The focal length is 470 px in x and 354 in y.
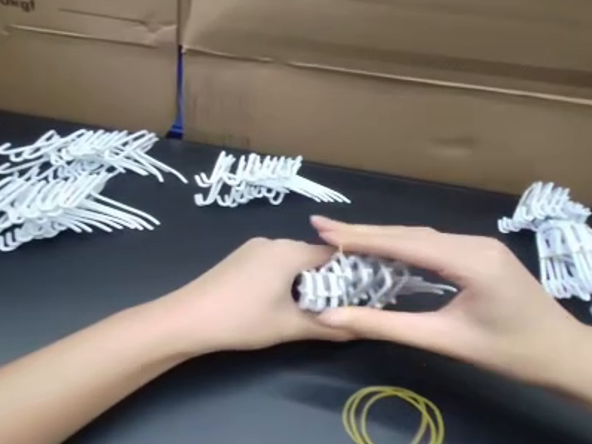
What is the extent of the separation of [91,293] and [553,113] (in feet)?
1.416

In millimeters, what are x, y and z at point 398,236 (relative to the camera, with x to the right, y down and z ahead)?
(50, 9, 236)

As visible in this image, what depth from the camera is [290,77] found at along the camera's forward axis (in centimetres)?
41.0

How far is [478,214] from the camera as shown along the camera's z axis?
1.403ft

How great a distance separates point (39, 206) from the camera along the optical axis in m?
0.311

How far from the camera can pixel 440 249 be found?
22.1 centimetres

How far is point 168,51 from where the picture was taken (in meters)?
0.397

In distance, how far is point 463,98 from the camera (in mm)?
412

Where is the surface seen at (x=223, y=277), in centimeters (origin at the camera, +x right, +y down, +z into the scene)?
(-3.9, 3.8, 25.3)

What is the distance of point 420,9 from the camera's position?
341 millimetres

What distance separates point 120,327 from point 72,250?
0.137 metres

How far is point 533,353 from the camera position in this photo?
215 mm

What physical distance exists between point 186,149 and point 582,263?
1.344 feet

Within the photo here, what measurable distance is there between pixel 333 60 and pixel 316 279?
10.63 inches

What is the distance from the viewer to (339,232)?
252 millimetres

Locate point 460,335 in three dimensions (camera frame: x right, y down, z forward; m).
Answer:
(0.073, 0.066, 0.219)
